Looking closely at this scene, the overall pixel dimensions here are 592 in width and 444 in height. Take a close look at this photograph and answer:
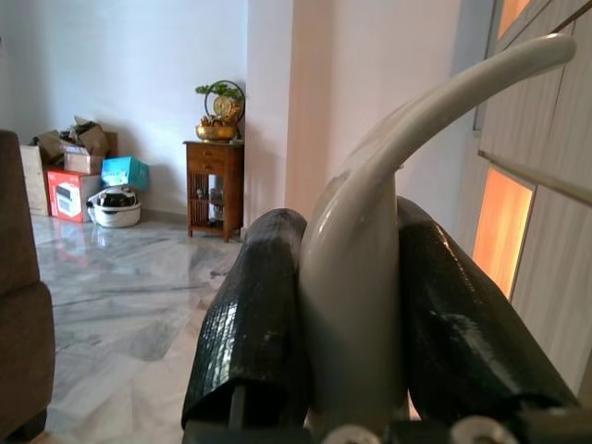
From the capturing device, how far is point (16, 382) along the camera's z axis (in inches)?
35.06

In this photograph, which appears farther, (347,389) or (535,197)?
(535,197)

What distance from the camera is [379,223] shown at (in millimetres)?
65

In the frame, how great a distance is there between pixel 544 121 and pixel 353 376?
105.1 centimetres

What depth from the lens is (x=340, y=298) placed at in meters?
0.064

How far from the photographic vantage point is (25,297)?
887 millimetres

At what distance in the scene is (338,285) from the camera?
64mm

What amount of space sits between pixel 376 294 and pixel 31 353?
1.119 metres

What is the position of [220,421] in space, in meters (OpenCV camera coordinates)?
(-0.017, 0.047, 0.086)

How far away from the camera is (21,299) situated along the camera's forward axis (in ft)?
2.886

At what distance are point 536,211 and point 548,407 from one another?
940 millimetres

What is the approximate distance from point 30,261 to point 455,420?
3.496ft

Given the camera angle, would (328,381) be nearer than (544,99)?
Yes

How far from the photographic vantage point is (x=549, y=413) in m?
0.072

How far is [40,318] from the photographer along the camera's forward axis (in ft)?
3.020

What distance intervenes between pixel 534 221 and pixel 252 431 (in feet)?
3.178

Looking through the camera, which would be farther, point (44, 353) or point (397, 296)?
point (44, 353)

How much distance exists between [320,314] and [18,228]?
103.6cm

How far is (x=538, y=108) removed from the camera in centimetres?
94.7

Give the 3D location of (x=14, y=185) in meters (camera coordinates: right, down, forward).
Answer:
(-0.646, -0.073, 0.862)

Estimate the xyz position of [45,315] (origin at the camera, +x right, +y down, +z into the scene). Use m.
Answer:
(-0.623, 0.246, 0.935)
